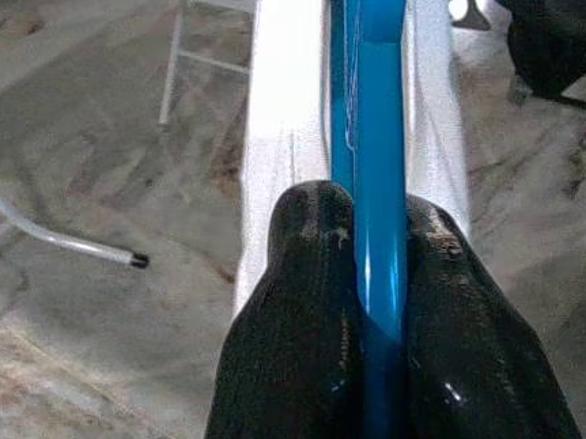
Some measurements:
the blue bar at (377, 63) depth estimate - 8 cm
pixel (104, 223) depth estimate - 113 cm
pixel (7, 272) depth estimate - 107 cm
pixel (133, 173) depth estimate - 122 cm
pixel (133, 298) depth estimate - 100 cm
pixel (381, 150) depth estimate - 7 cm
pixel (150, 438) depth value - 83 cm
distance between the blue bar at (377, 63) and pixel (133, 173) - 120 cm
